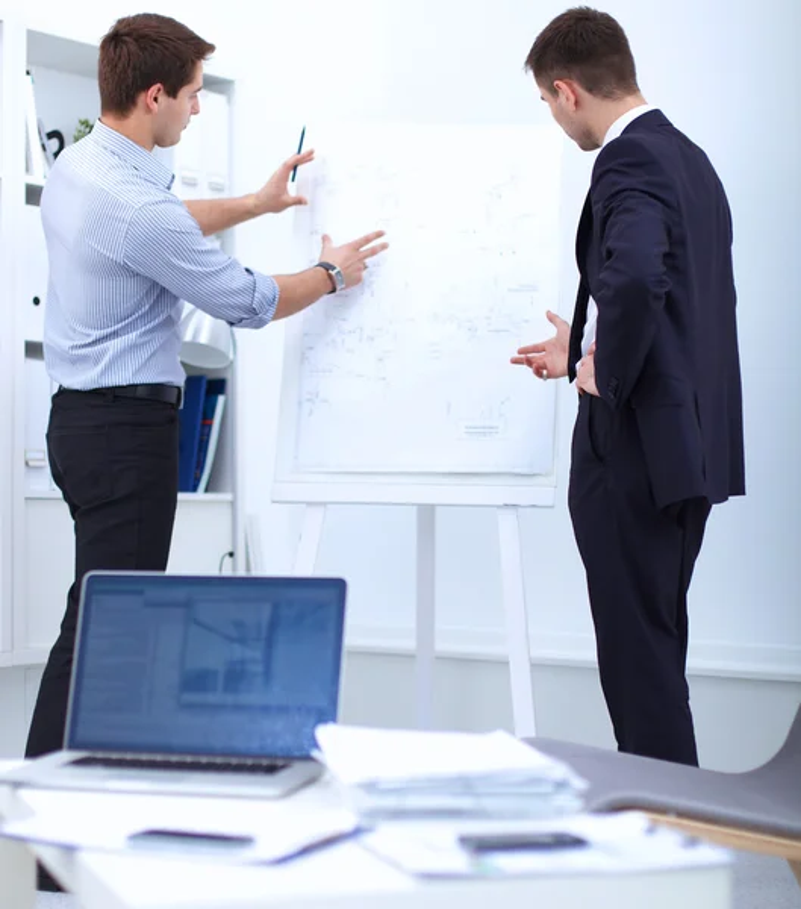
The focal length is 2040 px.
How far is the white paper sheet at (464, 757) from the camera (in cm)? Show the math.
Edge pixels: (316, 754), (566, 766)
Real size ≈ 30.0 cm
Size in the image = sqrt((566 - 316)^2 + (766 - 754)^2) = 250 px
Depth = focal length * real size / size in the image = 2040 * 30.0 / 250 = 244.8 cm
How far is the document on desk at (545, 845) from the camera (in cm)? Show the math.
Edge pixels: (381, 859), (722, 849)
Real size ≈ 36.2 cm
Size in the image = sqrt((722 - 381)^2 + (859 - 849)^2) = 341 px
Depth = focal length * real size / size in the image = 2040 * 36.2 / 341 = 216.6 cm
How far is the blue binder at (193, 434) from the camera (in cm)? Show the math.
Edge pixels: (195, 375), (182, 492)
Real size ≈ 30.7 cm
Size in the image = sqrt((195 - 182)^2 + (492 - 375)^2) = 118 px
Depth = focal length * real size / size in the image = 2040 * 30.7 / 118 = 530.7 cm
